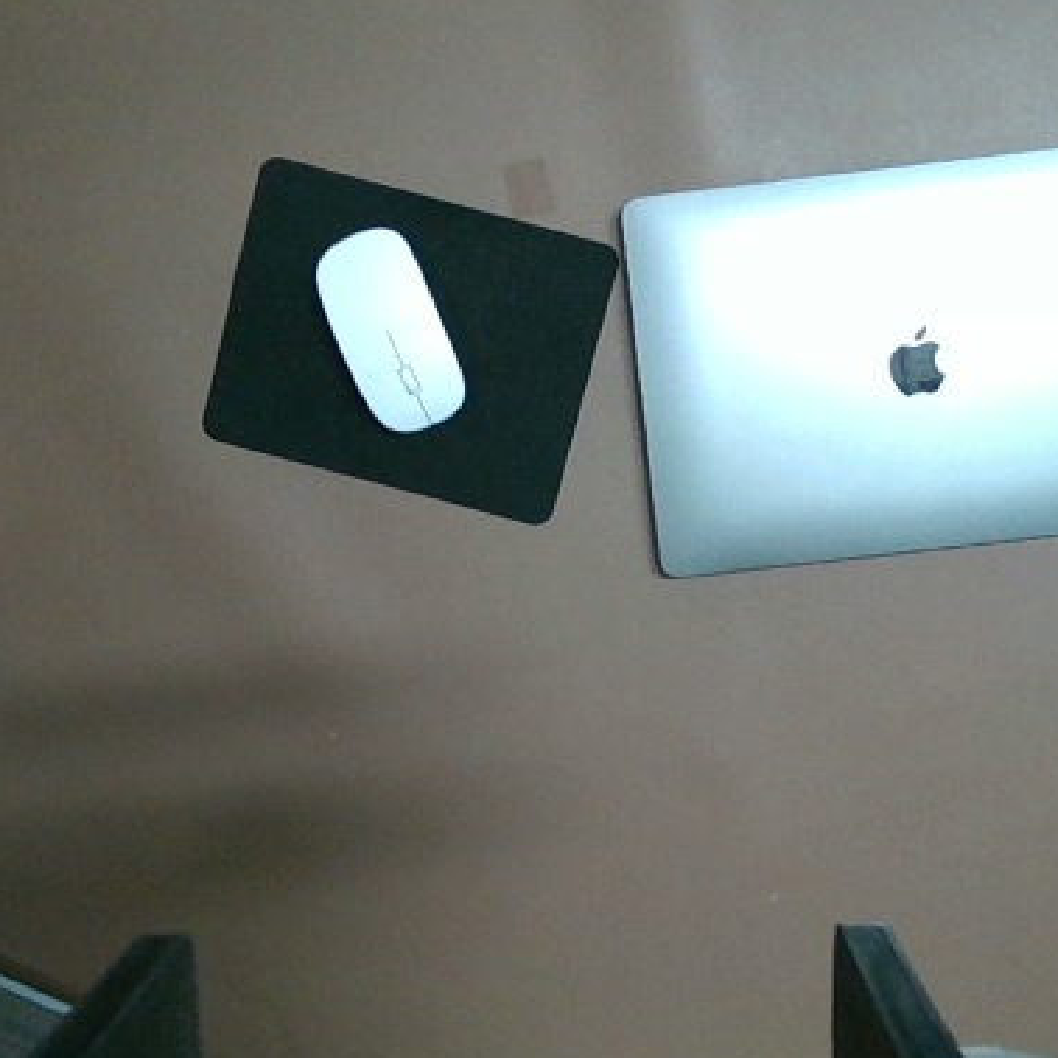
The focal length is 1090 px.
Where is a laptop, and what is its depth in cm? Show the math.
Pixel: (930, 356)
Edges: (895, 169), (939, 548)
Size in the image = sqrt((939 - 895)^2 + (548 - 169)^2) = 382 px
Real size ≈ 20.9 cm
Depth = focal length * real size / size in the image = 1090 * 20.9 / 382 = 59.6 cm
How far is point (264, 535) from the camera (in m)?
0.63
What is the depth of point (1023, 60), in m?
0.58
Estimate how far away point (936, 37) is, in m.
0.58
